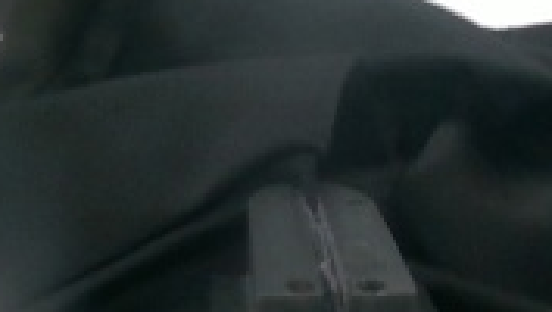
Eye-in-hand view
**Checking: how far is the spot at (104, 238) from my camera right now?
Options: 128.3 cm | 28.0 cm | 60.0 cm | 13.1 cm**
13.1 cm

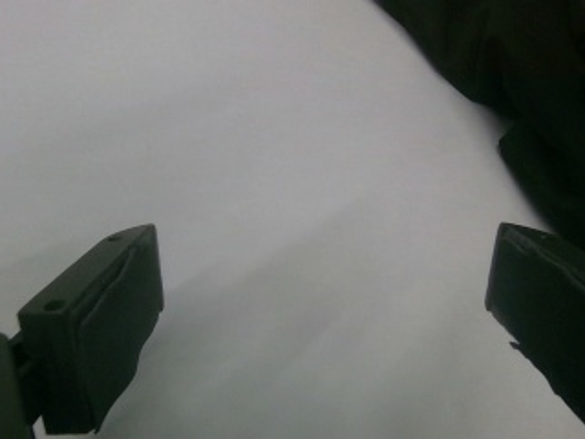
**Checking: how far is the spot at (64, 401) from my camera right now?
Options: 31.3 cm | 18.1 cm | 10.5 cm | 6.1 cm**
6.1 cm

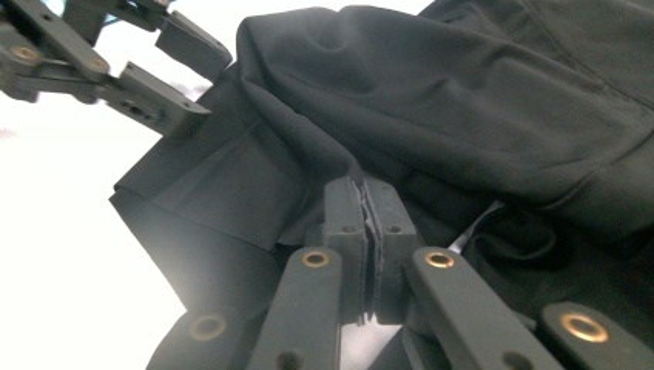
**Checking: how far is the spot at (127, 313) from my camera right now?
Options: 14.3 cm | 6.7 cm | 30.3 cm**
14.3 cm

